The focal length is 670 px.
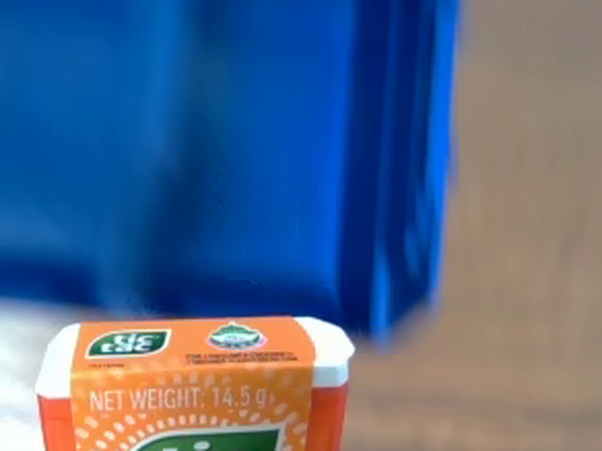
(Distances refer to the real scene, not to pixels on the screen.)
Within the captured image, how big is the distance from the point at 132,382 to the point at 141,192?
219mm

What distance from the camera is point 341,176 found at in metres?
0.309

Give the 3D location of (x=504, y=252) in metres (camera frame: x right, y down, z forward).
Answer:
(0.096, 0.014, 0.345)

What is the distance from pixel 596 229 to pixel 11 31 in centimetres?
29.5

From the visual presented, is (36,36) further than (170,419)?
Yes

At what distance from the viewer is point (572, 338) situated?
35.1 cm

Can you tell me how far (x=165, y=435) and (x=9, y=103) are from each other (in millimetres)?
235

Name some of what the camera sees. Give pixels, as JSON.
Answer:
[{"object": "blue tray", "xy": [153, 99]}]

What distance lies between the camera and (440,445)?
0.321 meters

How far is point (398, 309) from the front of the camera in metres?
0.246

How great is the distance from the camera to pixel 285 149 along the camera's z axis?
1.007ft

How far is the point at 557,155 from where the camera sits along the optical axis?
36.2cm

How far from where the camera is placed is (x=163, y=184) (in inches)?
11.33

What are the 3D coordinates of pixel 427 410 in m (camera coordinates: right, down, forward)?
(0.057, 0.087, 0.321)

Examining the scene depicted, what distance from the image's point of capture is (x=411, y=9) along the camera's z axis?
0.258m

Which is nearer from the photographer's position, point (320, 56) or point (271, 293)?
point (271, 293)

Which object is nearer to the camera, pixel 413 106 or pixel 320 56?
pixel 413 106
